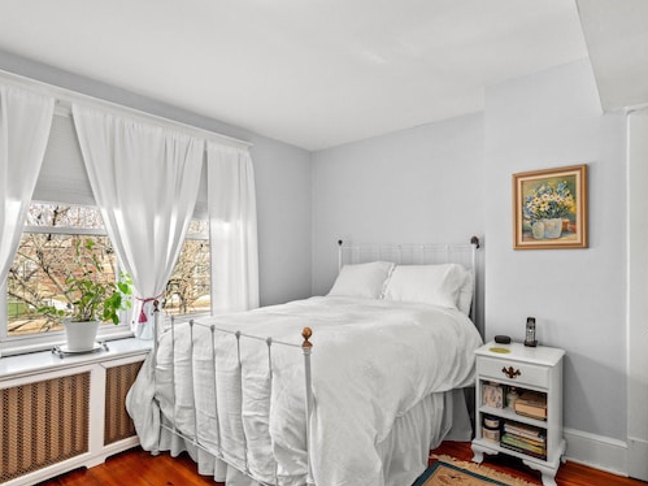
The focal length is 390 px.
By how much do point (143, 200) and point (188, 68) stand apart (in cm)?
102

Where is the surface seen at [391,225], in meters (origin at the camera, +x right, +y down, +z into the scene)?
(0.67, -0.17, 3.86)

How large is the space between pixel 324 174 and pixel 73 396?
3.13m

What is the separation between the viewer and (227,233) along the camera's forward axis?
3566 mm

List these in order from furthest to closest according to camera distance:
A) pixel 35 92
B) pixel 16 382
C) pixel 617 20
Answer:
pixel 35 92 → pixel 16 382 → pixel 617 20

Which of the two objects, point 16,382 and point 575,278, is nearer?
point 16,382

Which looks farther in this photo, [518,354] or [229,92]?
[229,92]

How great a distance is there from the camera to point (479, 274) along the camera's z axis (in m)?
3.26

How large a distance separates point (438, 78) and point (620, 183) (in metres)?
1.33

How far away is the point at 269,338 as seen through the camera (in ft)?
5.99

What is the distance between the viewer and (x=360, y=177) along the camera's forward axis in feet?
13.5

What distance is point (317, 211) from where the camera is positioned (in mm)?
4498

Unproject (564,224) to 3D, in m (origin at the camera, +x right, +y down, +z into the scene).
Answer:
(1.55, -0.12, 2.52)

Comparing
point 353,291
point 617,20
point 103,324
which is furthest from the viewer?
point 353,291

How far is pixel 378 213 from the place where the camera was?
13.0 feet

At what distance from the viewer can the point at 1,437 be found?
2.04 metres

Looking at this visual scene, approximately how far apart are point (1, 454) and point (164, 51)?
2435 millimetres

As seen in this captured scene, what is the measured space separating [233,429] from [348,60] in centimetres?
229

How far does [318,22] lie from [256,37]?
1.26 feet

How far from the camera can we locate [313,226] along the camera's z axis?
14.9 feet

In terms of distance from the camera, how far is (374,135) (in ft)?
13.1

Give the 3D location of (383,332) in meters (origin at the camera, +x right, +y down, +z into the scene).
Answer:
(0.33, 0.49, 2.12)

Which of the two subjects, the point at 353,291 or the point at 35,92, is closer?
the point at 35,92
